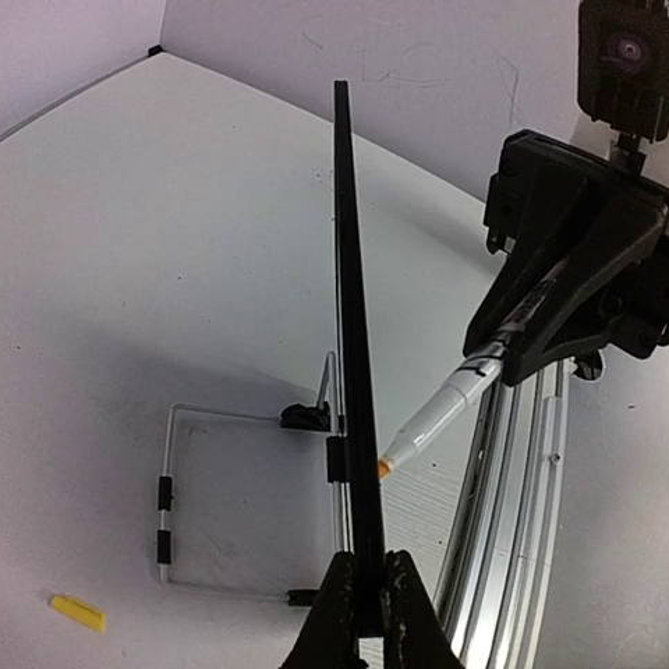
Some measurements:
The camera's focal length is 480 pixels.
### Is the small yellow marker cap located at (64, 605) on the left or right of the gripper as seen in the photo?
left

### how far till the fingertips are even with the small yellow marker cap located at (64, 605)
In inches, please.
3.0

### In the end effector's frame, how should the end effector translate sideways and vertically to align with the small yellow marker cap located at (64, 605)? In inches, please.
left: 9.0, down: 8.1

